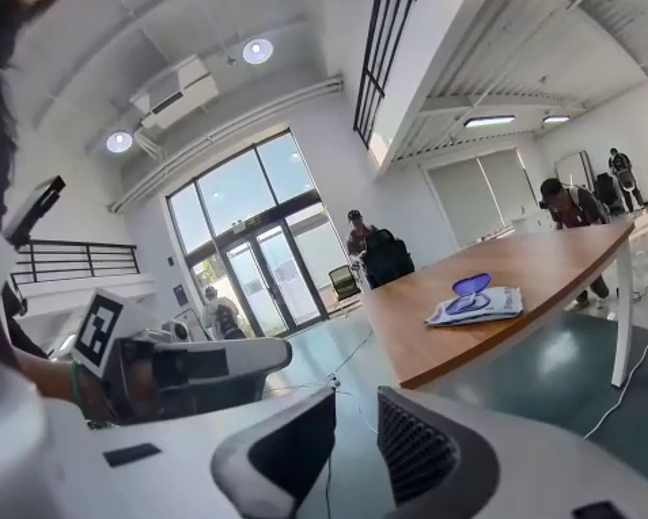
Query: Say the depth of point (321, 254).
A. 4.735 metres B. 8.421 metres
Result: A
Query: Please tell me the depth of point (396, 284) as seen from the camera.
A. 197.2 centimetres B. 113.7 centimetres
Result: B
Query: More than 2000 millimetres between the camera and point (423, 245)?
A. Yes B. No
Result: A
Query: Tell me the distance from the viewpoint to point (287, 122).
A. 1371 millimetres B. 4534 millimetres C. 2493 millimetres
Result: B
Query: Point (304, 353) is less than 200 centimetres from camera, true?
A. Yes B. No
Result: B
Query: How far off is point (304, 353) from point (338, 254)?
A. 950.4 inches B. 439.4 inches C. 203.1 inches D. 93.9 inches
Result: D
